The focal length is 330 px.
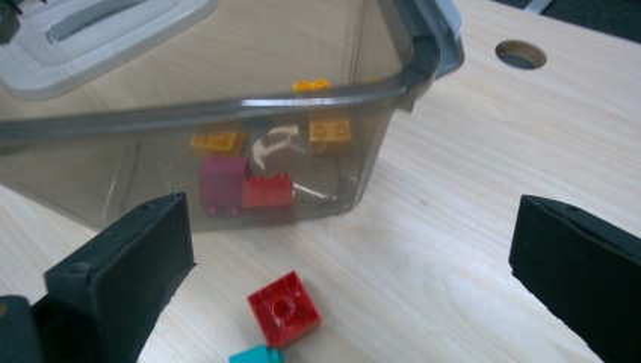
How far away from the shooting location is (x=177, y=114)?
0.120 m

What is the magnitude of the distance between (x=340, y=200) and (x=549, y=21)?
345mm

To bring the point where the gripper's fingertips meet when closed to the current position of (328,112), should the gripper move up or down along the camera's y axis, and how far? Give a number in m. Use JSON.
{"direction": "up", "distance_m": 0.032}

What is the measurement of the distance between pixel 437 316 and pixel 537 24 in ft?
1.152

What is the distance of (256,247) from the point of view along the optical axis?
9.04 inches

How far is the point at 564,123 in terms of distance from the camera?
28.4cm

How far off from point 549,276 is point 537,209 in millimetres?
16

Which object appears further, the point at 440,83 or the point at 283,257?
the point at 440,83

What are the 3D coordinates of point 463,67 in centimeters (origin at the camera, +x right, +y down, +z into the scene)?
(14.4, -11.4, 32.8)

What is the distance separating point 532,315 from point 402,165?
0.131 meters

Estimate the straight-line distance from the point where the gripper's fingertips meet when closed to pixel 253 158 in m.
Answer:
0.062

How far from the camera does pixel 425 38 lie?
140 mm

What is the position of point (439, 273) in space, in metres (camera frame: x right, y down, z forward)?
(0.079, 0.061, 0.216)

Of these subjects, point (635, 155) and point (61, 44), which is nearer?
point (635, 155)

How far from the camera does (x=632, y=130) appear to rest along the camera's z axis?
0.277 metres

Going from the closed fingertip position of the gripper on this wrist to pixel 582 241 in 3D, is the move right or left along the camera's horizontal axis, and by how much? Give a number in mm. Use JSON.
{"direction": "right", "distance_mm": 46}

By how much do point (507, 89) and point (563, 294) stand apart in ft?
0.946

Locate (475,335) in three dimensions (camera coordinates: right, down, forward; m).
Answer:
(0.093, 0.092, 0.195)

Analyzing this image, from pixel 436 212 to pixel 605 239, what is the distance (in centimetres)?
17.9

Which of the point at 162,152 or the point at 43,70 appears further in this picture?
the point at 43,70

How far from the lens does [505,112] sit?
0.960 feet

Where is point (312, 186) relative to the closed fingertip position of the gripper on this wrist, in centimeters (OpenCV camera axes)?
(-1.3, -0.3, 8.3)

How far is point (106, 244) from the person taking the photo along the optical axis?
0.062 m

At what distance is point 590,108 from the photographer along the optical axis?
293 millimetres

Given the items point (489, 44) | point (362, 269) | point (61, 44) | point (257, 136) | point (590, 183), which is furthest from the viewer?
point (489, 44)

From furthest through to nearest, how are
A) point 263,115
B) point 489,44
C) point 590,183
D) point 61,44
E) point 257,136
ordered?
point 489,44, point 61,44, point 590,183, point 257,136, point 263,115

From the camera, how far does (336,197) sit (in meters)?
0.217
